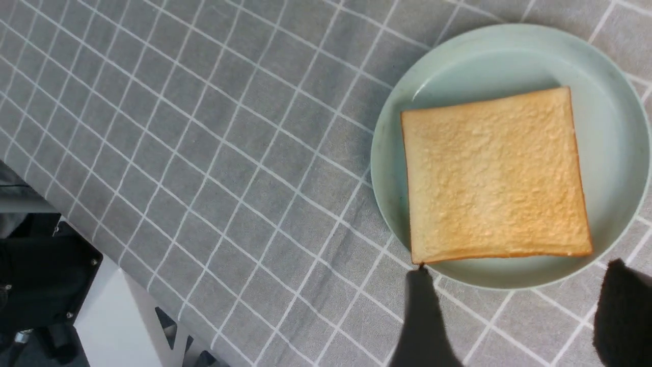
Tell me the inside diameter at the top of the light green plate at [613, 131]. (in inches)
7
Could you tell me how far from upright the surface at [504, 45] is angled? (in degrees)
61
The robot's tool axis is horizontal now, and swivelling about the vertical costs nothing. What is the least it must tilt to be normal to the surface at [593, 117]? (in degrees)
88
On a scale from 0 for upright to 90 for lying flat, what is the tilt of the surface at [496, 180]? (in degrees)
87
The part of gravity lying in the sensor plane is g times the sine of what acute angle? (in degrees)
26
